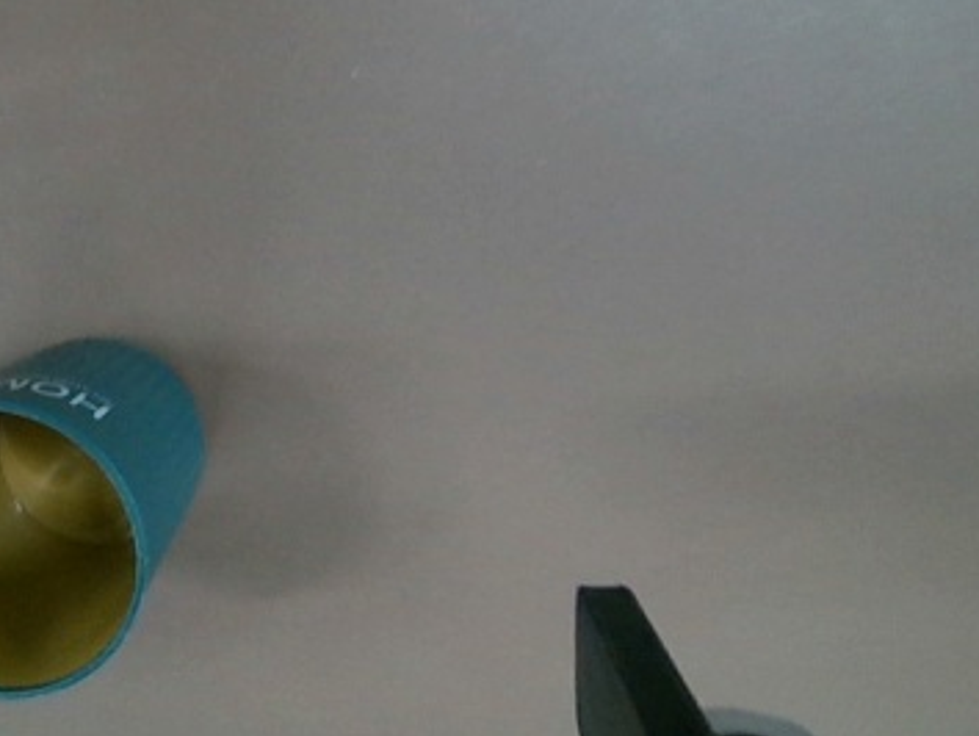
Query: With 40 centimetres more along my pointing direction, would I still be short of the cup near [12, 518]? (Y/N)
Result: N
Query: How far do I shift left or right to line up with the cup near [12, 518] (cm)? Roughly is fine. Use a full sentence.
Result: Compared with the fingertips, the cup near [12, 518] sits off to the side by 10 centimetres to the left.
